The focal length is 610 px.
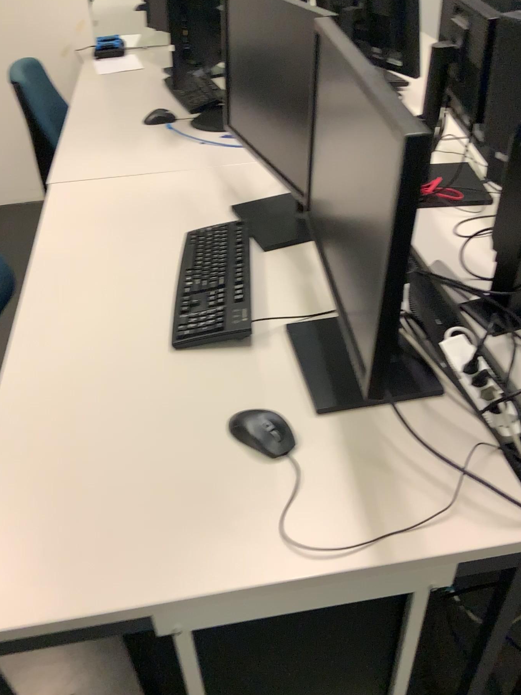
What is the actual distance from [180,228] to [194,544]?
96 cm

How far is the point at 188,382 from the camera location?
3.63ft

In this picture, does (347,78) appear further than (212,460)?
No

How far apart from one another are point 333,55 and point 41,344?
2.49 ft

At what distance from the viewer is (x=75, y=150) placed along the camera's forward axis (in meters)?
2.11

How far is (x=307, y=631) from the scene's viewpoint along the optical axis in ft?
3.33

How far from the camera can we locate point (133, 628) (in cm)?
97

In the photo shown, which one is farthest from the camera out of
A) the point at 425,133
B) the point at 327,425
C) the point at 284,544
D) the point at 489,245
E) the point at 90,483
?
the point at 489,245

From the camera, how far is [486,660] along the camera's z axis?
1.05 metres

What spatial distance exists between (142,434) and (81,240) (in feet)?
2.41

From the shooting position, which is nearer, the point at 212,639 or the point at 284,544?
the point at 284,544

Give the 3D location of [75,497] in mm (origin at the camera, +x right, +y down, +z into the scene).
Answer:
(-274, 223, 908)

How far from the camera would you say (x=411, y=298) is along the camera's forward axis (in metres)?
1.31

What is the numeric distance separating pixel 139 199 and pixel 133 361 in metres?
0.74

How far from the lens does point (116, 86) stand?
107 inches

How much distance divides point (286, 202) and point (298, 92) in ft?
1.42

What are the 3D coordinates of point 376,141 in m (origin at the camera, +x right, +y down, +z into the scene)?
(0.13, -0.23, 0.68)

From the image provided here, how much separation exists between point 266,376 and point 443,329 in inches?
14.1

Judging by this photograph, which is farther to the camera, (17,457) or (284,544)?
(17,457)

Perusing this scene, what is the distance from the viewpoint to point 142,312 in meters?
1.29

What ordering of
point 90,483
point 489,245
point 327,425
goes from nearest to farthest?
point 90,483
point 327,425
point 489,245

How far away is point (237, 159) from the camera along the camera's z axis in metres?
1.95

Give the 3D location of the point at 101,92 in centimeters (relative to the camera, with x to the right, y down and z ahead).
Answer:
(-69, -111, 266)
